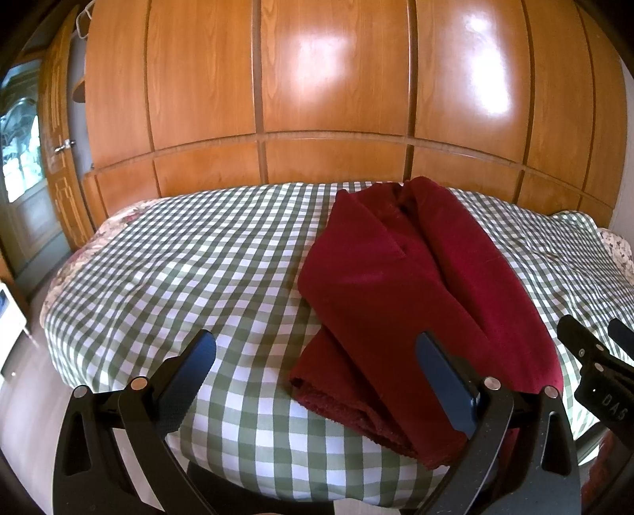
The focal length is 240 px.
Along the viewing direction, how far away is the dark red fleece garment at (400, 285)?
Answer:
Estimated at 19.5 centimeters.
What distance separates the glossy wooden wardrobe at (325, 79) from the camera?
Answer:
It's 44.1 centimeters away.
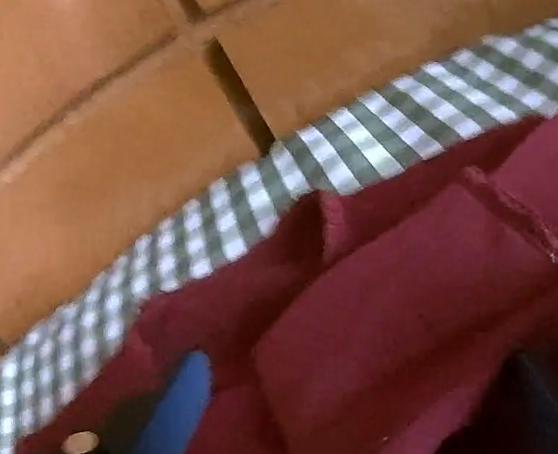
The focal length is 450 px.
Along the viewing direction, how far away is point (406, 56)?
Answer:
Estimated at 36.0 centimeters.
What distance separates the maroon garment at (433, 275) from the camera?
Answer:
It's 15.4 centimeters away.
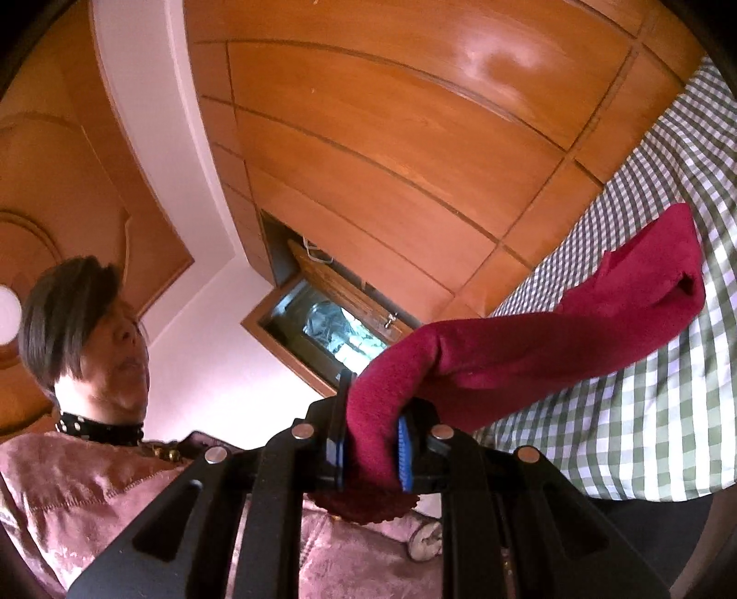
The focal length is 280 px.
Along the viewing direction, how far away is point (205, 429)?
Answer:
Estimated at 217.5 centimeters.
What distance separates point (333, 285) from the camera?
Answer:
It's 245.6 centimeters away.
